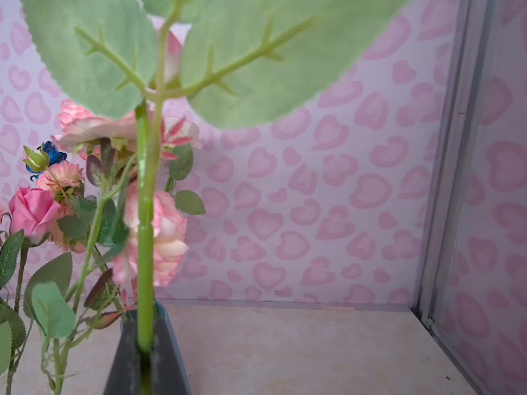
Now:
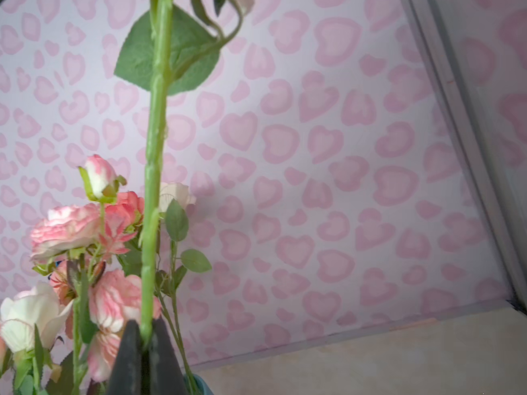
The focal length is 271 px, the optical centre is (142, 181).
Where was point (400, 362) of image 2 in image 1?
[317, 333]
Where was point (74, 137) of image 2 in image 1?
hidden
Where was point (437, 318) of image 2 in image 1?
[354, 308]
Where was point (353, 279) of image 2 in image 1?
[302, 261]
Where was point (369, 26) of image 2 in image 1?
[419, 32]
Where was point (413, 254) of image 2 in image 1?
[358, 254]
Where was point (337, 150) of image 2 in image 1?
[338, 145]
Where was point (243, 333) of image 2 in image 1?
[192, 282]
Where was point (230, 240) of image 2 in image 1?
[210, 198]
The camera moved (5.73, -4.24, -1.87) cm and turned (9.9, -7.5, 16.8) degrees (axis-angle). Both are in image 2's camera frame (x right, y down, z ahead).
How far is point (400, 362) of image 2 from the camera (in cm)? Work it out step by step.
Same point in image 1: (317, 333)
Lens distortion: small, but non-square pixels can throw off triangulation
Depth: about 46.4 cm
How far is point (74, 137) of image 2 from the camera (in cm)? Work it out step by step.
Same point in image 1: hidden, so can't triangulate
Depth: about 65.3 cm
